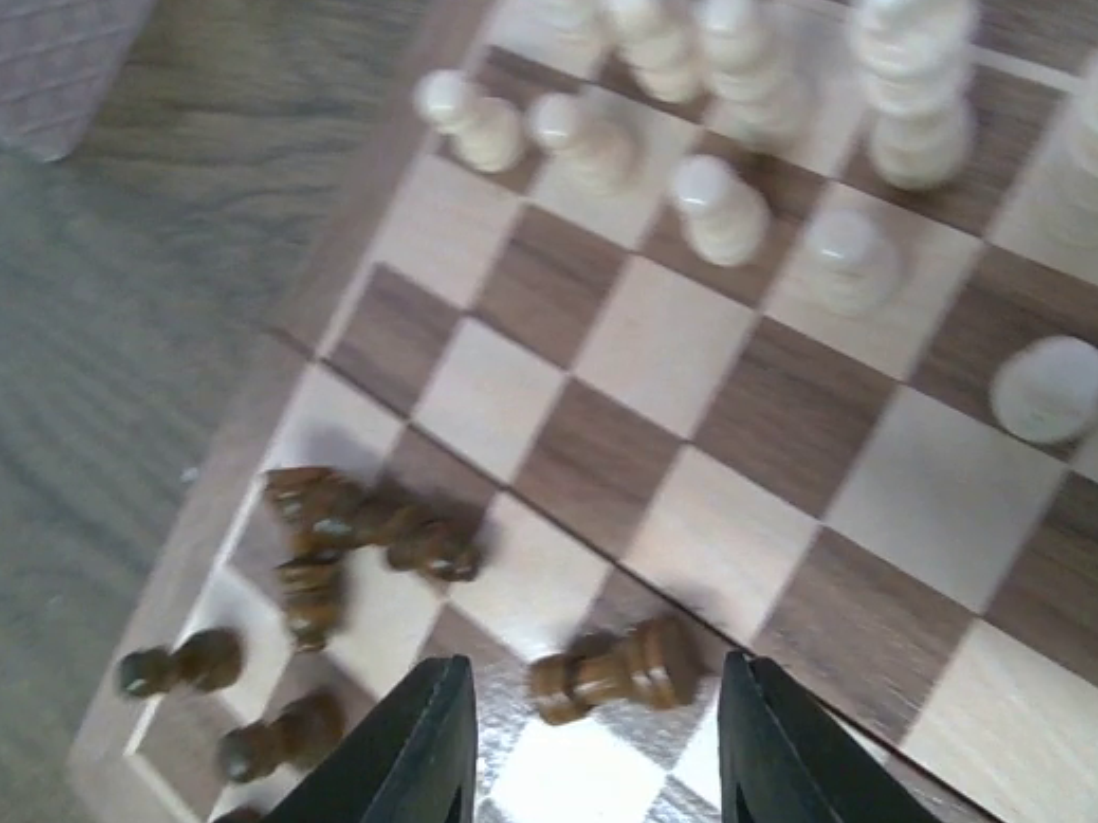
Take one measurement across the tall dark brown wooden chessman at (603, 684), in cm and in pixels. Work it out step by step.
Physical span ≈ 3.3 cm
Edge pixels: (538, 708), (694, 653)
Span in the image = √((694 - 538)² + (708 - 653)²) = 165 px
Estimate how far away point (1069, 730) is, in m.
0.14
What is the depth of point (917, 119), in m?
0.14
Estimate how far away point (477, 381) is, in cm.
18.9
